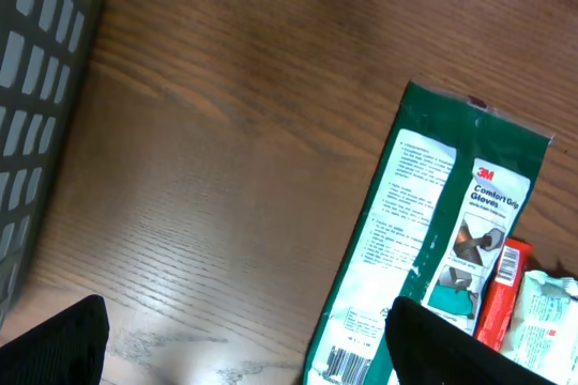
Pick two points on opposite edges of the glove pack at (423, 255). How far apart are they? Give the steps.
Actual size ≈ 12.5 cm
Opposite edges: (354, 229), (489, 280)
Size in pixels = sqrt((489 - 354)^2 + (280 - 229)^2) = 144 px
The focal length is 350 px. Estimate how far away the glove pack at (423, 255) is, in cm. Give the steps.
Distance = focal length * actual size / size in pixels = 350 * 12.5 / 144 = 30.4 cm
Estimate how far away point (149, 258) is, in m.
0.300
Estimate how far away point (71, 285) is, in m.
0.299
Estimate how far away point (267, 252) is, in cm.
30.3
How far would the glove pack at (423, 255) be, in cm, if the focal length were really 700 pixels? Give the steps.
Distance = focal length * actual size / size in pixels = 700 * 12.5 / 144 = 60.8 cm
